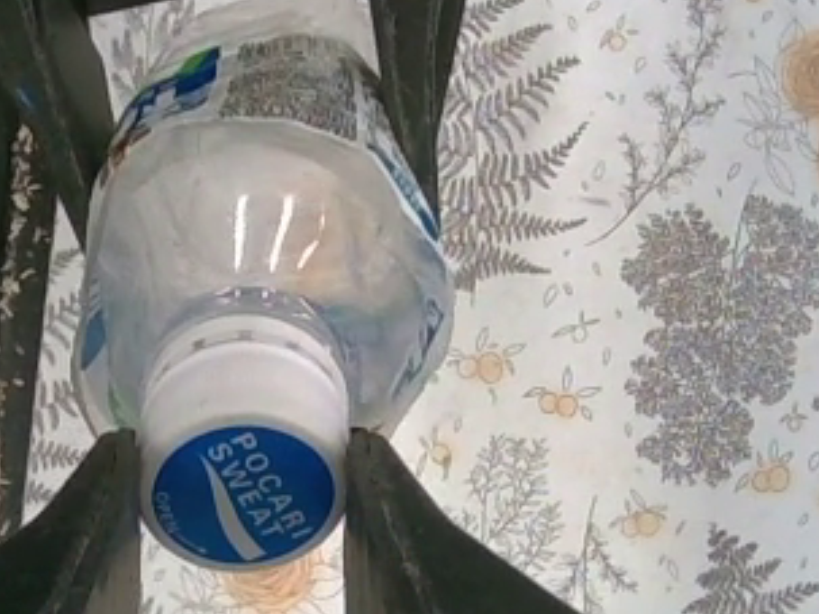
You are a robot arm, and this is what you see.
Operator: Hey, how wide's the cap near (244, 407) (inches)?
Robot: 1in
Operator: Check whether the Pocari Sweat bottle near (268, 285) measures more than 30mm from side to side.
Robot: Yes
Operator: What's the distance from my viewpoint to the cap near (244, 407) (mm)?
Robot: 136mm
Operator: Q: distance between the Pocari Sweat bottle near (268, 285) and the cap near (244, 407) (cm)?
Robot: 3cm
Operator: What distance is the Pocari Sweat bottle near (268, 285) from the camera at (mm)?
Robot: 161mm
